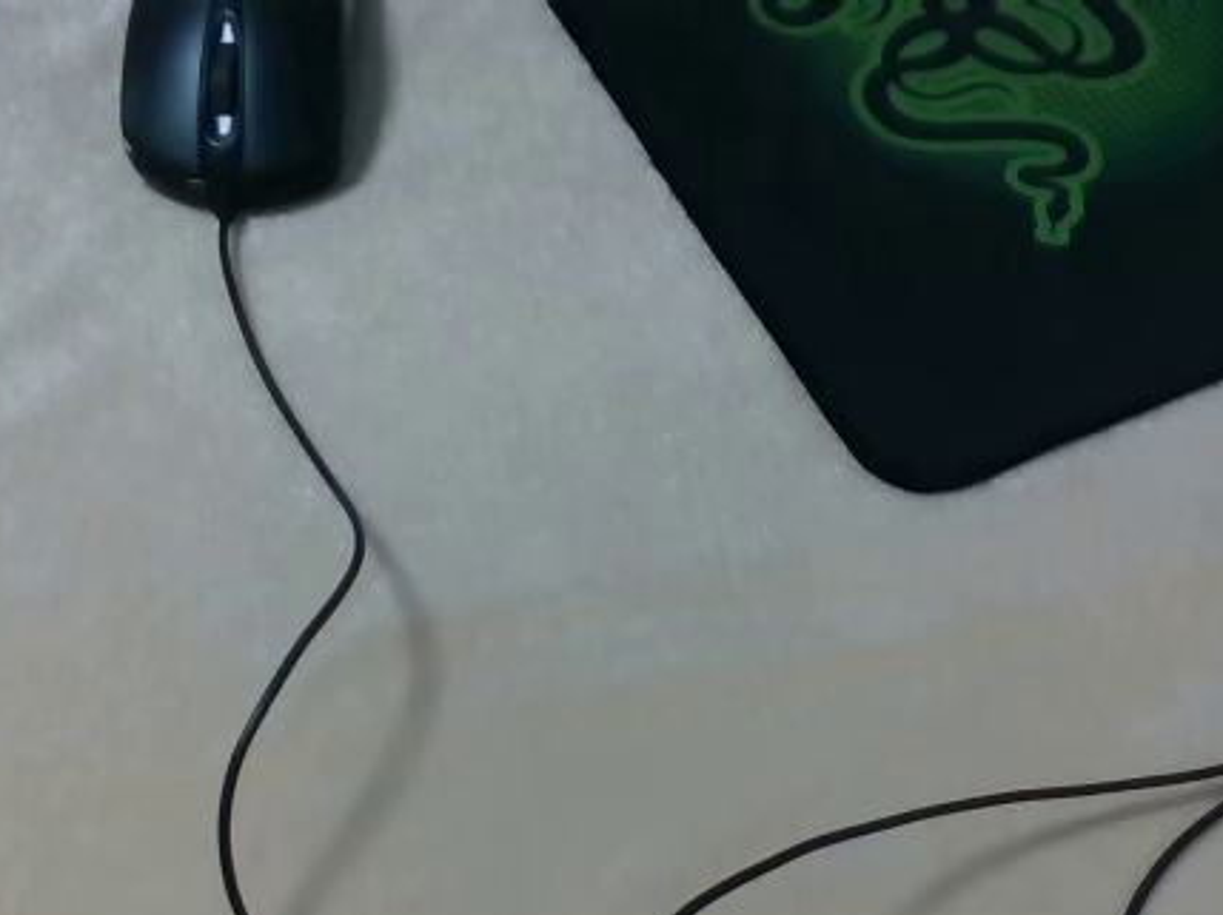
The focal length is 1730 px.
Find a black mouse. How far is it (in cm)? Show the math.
Location: (232, 84)
Opposite edges: (121, 106), (343, 106)
Apparent size = 343 − 121 = 222 px
Real size ≈ 5.8 cm
Distance = focal length × real size ÷ apparent size = 1730 × 5.8 ÷ 222 = 45.2 cm
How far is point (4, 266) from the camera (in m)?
0.453
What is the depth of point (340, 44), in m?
0.478
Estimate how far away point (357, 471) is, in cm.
42.0
